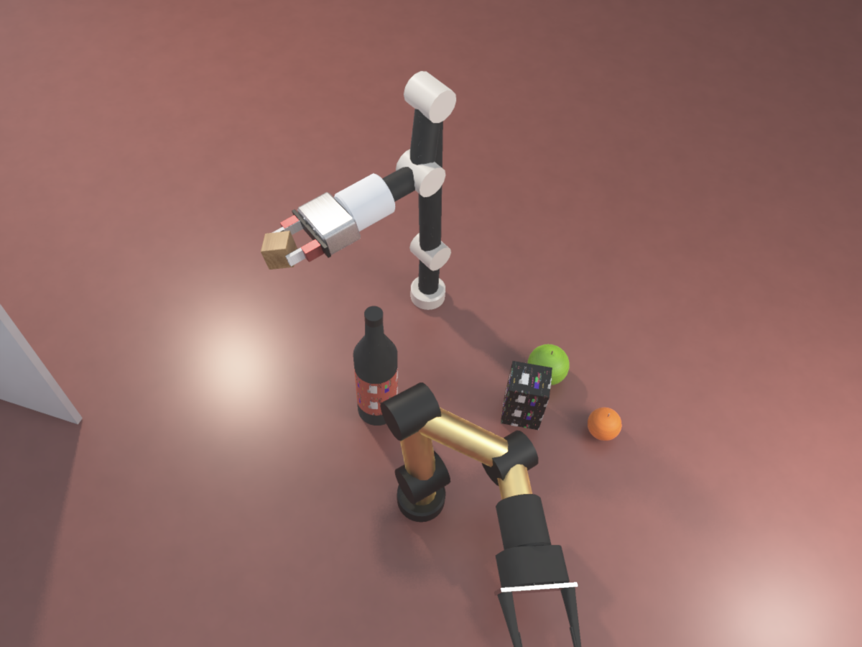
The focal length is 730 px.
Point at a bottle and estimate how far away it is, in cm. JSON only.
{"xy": [374, 368], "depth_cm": 121.1}
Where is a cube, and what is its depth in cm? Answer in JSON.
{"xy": [278, 249], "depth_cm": 109.1}
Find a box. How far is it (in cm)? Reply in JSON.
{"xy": [526, 395], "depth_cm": 128.0}
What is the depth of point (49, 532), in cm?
122.3
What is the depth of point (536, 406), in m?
1.305
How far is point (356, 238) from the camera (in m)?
1.127
